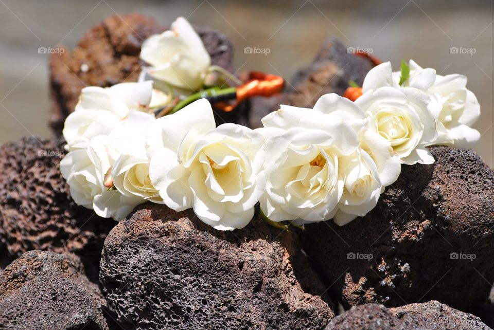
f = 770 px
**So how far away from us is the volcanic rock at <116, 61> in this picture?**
Approx. 0.528 meters.

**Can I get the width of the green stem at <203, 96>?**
Approx. 0.005 meters.

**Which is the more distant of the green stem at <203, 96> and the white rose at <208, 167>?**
The green stem.

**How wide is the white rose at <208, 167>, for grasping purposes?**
Approx. 0.060 meters.

